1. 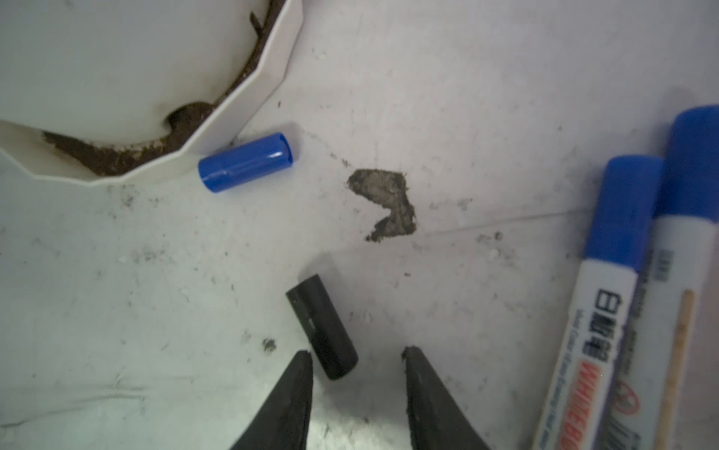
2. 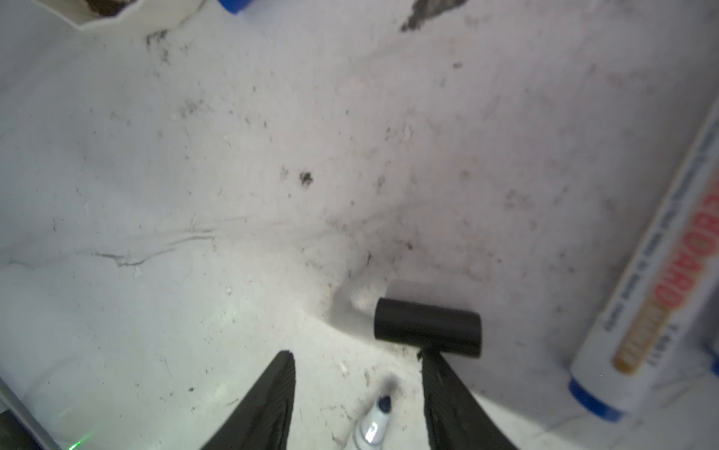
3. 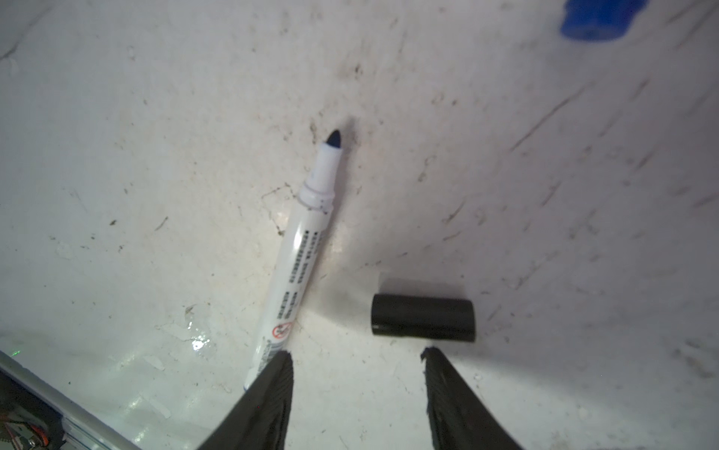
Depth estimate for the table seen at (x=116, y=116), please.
about 0.106 m
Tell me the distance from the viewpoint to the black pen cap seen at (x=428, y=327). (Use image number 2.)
about 0.083 m
